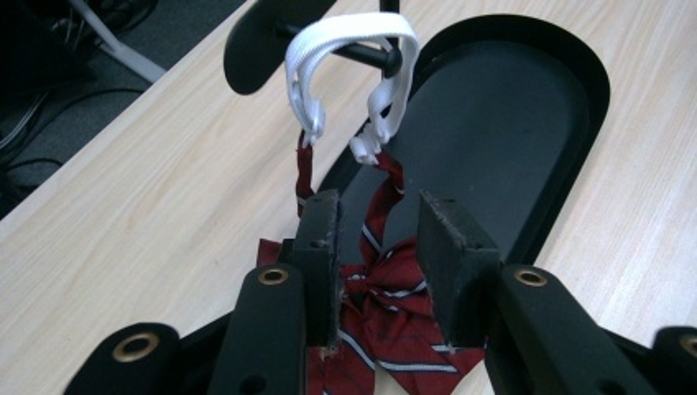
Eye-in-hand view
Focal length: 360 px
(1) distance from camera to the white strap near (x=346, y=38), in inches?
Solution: 4 in
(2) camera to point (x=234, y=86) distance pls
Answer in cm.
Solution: 11 cm
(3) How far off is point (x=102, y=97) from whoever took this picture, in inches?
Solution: 55 in
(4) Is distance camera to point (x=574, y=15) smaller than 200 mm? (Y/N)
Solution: N
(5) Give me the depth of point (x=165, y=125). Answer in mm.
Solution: 357 mm
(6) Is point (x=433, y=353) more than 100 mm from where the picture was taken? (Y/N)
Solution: Y
